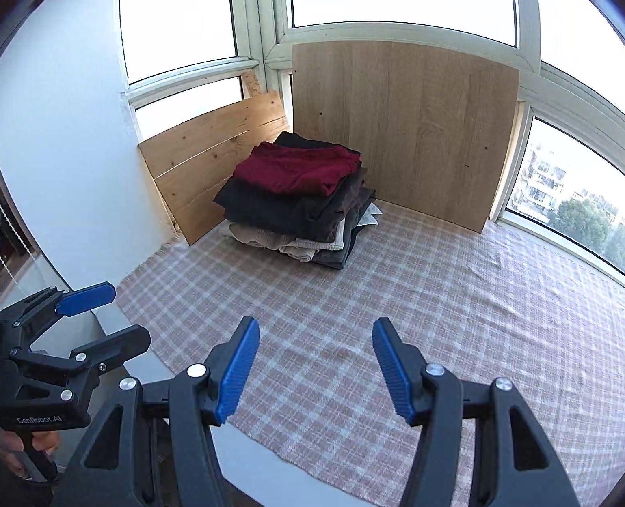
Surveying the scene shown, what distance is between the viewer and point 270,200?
16.83 inches

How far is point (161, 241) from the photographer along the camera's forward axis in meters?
0.544

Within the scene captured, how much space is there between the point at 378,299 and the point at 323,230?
14.8cm

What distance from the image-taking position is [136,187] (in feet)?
1.424

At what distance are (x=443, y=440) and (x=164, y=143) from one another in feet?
1.985

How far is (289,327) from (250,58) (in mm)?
731

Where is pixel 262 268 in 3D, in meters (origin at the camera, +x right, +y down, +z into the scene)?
(-0.096, 0.029, 0.475)

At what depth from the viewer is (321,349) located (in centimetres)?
34.6

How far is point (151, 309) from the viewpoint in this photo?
16.30 inches

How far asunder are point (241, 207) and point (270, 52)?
20.18 inches

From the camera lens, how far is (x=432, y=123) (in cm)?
44.4

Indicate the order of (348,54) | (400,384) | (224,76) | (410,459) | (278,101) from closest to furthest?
(400,384)
(410,459)
(348,54)
(224,76)
(278,101)

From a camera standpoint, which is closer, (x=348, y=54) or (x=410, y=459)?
(x=410, y=459)

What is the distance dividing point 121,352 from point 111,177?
0.464m

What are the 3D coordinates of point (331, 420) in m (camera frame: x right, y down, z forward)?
(0.025, 0.217, 0.272)

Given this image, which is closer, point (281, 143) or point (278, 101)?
point (281, 143)

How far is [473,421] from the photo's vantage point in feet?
0.774

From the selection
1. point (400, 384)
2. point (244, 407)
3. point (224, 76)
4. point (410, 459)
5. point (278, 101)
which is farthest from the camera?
point (278, 101)

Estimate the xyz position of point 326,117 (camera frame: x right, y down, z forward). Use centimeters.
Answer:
(3.4, -34.4, 56.8)

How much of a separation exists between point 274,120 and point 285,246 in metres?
0.444

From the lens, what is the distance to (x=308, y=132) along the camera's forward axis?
2.020ft

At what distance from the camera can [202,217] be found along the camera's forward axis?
55.3cm

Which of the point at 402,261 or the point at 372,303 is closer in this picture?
the point at 372,303
